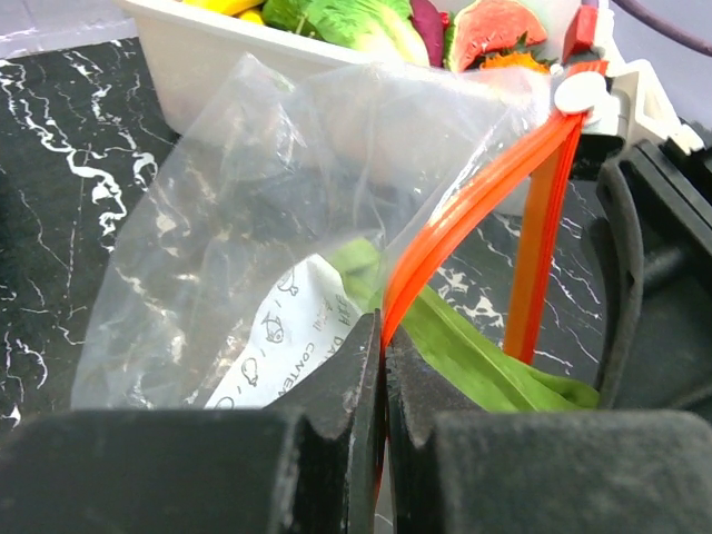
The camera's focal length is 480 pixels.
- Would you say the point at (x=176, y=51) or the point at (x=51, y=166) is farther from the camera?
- The point at (x=51, y=166) is the more distant one.
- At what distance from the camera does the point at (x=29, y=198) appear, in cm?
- 40.0cm from the camera.
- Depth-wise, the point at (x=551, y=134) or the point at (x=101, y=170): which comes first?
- It's the point at (x=551, y=134).
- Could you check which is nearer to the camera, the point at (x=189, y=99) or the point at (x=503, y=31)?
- The closer one is the point at (x=189, y=99).
